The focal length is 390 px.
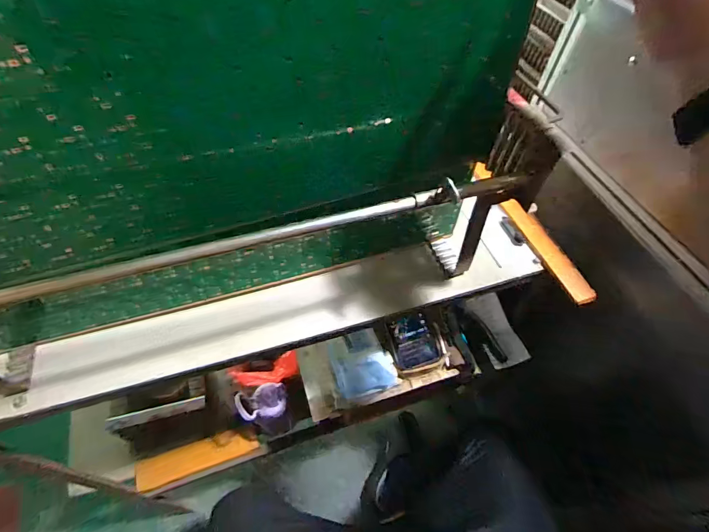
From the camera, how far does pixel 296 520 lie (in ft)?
3.264

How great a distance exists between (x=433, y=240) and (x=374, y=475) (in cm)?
74.9

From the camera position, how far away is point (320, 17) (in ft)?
0.876

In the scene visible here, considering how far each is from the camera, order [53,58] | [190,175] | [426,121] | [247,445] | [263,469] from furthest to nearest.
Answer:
[263,469] → [247,445] → [426,121] → [190,175] → [53,58]

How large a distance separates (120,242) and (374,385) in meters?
0.432

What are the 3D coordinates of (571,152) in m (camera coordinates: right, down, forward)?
(0.315, -0.165, 0.562)

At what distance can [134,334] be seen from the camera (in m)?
0.479

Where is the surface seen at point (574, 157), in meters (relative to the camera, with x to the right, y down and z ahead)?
(0.319, -0.158, 0.560)

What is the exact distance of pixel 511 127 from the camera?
1.310 ft

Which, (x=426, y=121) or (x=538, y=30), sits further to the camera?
(x=538, y=30)

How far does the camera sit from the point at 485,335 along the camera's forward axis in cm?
70.8

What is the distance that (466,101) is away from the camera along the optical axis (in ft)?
1.247

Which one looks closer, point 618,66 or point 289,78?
point 289,78

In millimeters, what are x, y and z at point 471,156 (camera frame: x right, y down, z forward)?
(130, -122, 430)

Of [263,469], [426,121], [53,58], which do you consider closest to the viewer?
[53,58]

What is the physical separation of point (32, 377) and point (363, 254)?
0.405 metres

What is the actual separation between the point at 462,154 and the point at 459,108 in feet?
0.175

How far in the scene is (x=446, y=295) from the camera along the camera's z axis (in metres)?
0.516

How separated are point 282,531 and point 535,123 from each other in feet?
3.518

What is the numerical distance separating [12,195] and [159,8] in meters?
0.188

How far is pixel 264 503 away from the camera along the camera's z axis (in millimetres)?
998

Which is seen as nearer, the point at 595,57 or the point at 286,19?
the point at 286,19

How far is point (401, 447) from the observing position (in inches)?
40.68
